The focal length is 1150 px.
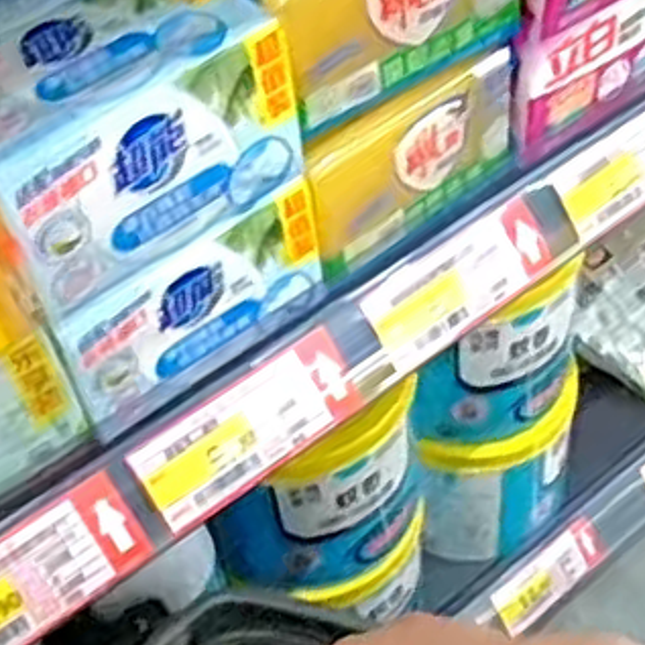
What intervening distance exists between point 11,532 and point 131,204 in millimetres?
131

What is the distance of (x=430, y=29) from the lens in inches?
16.65

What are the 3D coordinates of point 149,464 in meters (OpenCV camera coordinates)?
(-0.064, 0.053, 0.437)

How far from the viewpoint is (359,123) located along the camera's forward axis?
432mm

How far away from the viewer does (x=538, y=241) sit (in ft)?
1.676

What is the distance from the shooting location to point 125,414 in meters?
0.426

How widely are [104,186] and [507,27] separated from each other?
0.596 feet

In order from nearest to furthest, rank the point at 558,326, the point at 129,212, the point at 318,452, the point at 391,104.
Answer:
the point at 129,212
the point at 391,104
the point at 318,452
the point at 558,326

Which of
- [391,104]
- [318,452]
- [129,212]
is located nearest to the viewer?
[129,212]

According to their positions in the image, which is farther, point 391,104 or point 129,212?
point 391,104

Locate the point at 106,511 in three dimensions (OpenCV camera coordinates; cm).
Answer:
(-7.9, 6.9, 42.9)

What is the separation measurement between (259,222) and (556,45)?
0.150 m

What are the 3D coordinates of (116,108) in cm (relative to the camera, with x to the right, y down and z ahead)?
(-6.1, -6.4, 35.0)

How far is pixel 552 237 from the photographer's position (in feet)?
1.690

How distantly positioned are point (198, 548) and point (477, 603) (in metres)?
0.309

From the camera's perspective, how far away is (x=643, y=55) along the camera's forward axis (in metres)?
0.521

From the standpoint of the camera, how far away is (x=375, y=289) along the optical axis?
18.77 inches

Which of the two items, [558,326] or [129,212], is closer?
[129,212]

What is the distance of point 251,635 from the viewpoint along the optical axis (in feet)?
1.592

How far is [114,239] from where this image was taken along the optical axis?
37.4 cm

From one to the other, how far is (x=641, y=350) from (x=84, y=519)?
1.773ft

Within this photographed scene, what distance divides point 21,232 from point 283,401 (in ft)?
0.477
